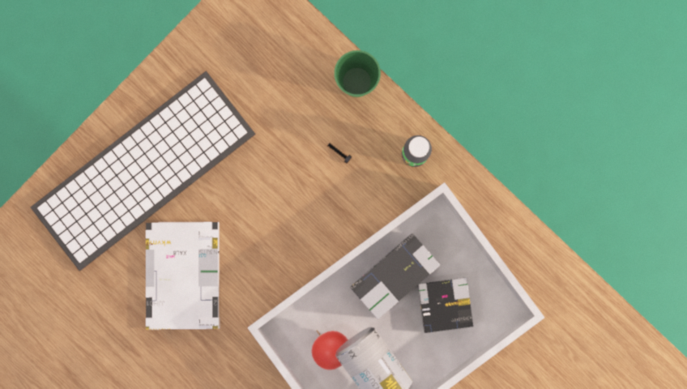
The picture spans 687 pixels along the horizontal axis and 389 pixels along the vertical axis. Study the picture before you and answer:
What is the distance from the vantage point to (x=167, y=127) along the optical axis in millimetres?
2074

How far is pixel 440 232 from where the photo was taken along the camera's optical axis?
2078mm

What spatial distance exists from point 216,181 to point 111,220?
0.18 metres

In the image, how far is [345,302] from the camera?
2072 mm

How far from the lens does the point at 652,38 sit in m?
2.75

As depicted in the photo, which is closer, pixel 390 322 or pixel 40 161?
pixel 390 322

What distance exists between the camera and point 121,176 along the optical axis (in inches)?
81.47

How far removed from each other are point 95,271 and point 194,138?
26.7 cm

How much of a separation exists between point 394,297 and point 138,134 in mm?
487

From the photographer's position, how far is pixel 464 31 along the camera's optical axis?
108.38 inches

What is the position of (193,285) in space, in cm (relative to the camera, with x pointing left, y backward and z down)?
(24.0, -206.2, 14.6)

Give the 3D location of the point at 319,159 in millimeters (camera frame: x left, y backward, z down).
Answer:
(39, -2087, -57)

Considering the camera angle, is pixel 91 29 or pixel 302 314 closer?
pixel 302 314

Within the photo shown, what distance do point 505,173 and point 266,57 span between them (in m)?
0.81

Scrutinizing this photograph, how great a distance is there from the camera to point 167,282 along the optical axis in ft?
6.77

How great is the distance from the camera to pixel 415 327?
81.48 inches
